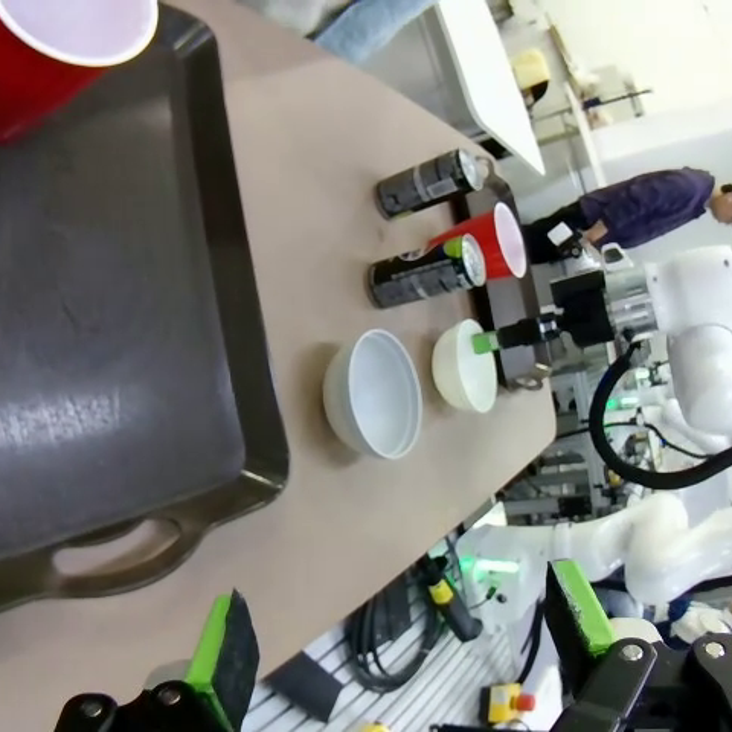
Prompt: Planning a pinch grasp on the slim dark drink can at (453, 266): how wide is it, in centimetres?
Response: 4.6

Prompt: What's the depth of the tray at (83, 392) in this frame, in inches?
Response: 11.1

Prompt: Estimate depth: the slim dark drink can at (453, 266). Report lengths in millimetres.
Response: 514

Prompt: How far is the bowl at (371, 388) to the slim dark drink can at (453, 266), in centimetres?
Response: 13.9

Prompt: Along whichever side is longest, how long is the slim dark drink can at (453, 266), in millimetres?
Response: 119

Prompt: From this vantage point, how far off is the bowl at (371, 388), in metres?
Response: 0.517

